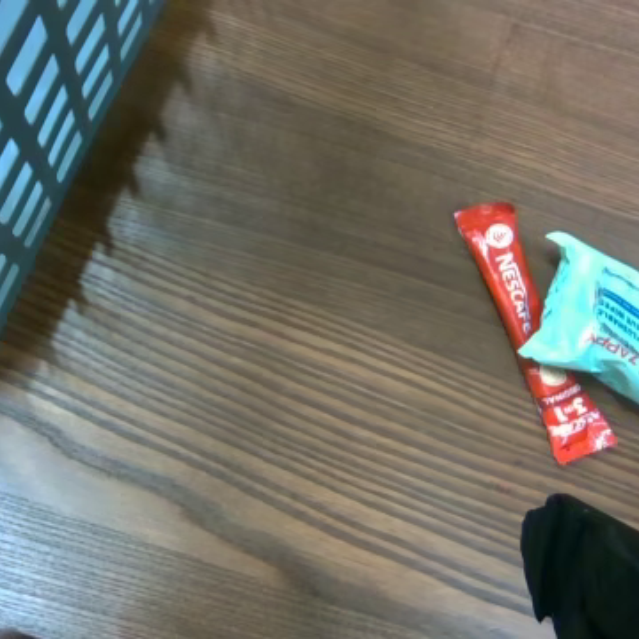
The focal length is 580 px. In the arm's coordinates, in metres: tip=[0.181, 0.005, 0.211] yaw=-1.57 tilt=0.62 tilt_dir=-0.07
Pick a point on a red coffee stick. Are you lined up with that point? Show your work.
Red coffee stick: at (575, 425)
Spot straight below the gripper: (241, 446)
Error right in the picture ≈ 0.186 m
Error up in the picture ≈ 0.013 m
Picture right, in the arm's axes = (cos(yaw), sin(yaw)) = (cos(-1.57), sin(-1.57)) = (0.001, -1.000)
Picture up, in the arm's axes = (-sin(yaw), cos(yaw)) = (1.000, 0.001)
Move = error right · picture right + error up · picture up = 0.186 · (0.001, -1.000) + 0.013 · (1.000, 0.001) = (0.013, -0.186) m
Goal = tip + move = (0.181, 0.005) + (0.013, -0.186) = (0.194, -0.181) m
Length of the move = √(0.013² + (-0.186)²) = 0.186 m
Lined up (within 0.02 m)? 0.186 ≥ 0.02, so no
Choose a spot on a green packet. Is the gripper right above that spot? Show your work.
Green packet: at (627, 331)
Spot straight below the gripper: (241, 446)
Error right in the picture ≈ 0.205 m
Error up in the picture ≈ 0.064 m
Picture right, in the arm's axes = (cos(yaw), sin(yaw)) = (cos(-1.57), sin(-1.57)) = (0.001, -1.000)
Picture up, in the arm's axes = (-sin(yaw), cos(yaw)) = (1.000, 0.001)
Move = error right · picture right + error up · picture up = 0.205 · (0.001, -1.000) + 0.064 · (1.000, 0.001) = (0.064, -0.205) m
Goal = tip + move = (0.181, 0.005) + (0.064, -0.205) = (0.245, -0.200) m
Length of the move = √(0.064² + (-0.205)²) = 0.215 m
Lined up (within 0.02 m)? 0.215 ≥ 0.02, so no
